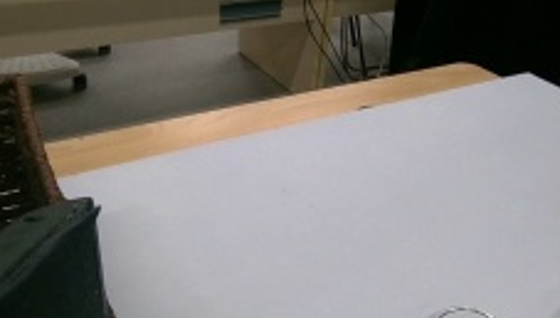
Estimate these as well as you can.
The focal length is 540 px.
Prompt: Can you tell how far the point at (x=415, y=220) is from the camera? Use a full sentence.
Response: As far as I can tell, the point at (x=415, y=220) is 43.3 cm from the camera.

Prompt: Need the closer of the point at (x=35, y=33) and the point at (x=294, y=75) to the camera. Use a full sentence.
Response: Of the point at (x=35, y=33) and the point at (x=294, y=75), the lower depth value goes to the point at (x=35, y=33).

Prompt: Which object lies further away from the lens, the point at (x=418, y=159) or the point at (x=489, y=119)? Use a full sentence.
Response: As for the point at (x=418, y=159) and the point at (x=489, y=119), the farther away is the point at (x=489, y=119).

